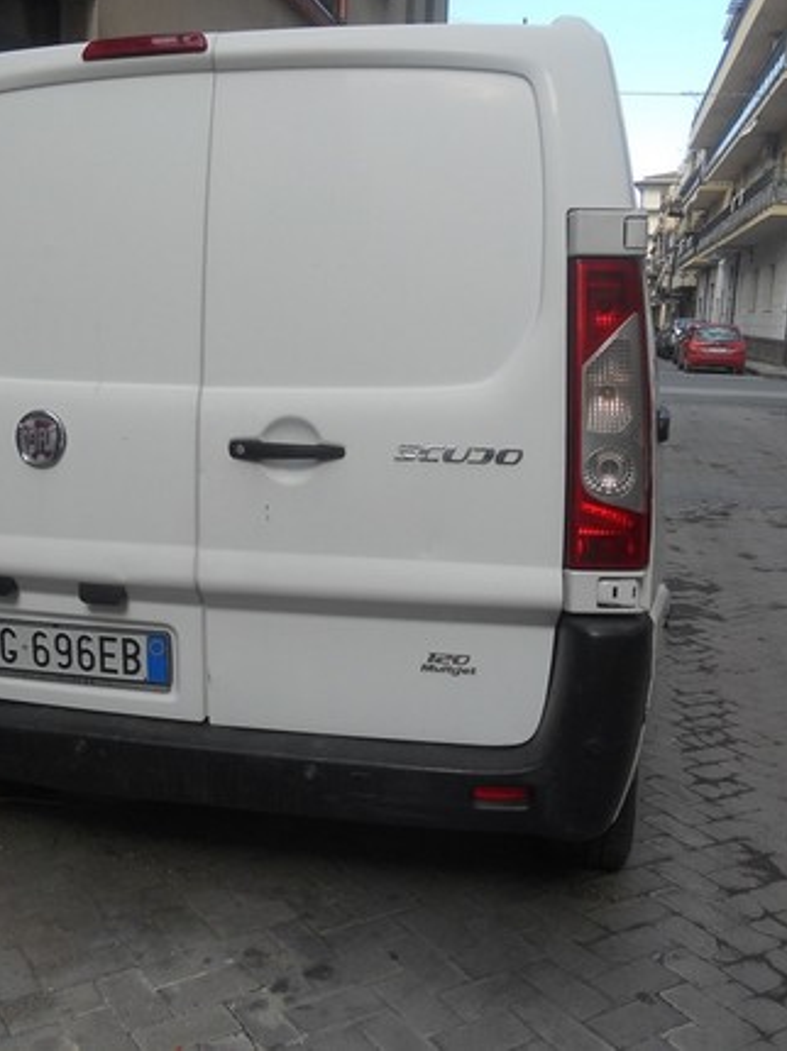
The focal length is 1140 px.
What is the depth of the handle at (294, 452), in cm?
227.0
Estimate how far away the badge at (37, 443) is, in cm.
243.6
